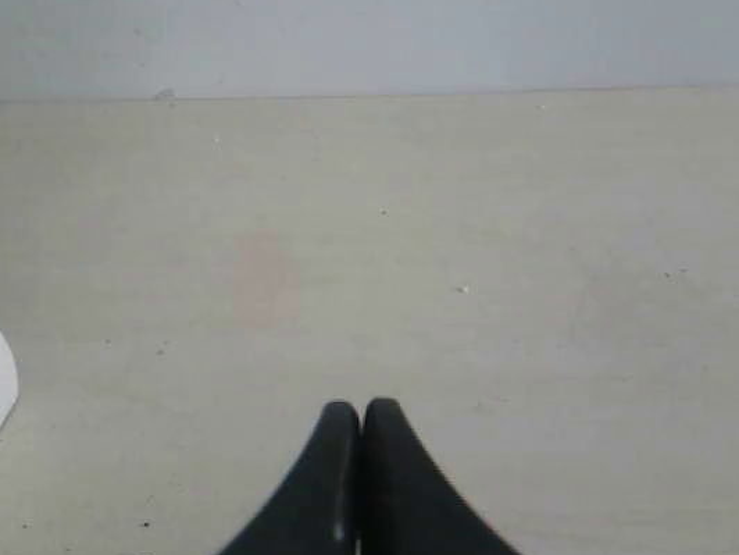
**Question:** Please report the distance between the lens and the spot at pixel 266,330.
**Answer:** 0.390 metres.

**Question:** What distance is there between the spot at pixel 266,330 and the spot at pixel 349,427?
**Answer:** 0.291 metres.

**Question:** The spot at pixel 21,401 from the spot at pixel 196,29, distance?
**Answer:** 0.405 metres.

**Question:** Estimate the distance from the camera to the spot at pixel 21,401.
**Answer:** 0.351 metres.

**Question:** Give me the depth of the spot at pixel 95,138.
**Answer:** 0.609 metres.

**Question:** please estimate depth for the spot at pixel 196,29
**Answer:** 0.632 metres.

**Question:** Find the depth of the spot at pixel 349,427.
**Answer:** 0.105 metres.

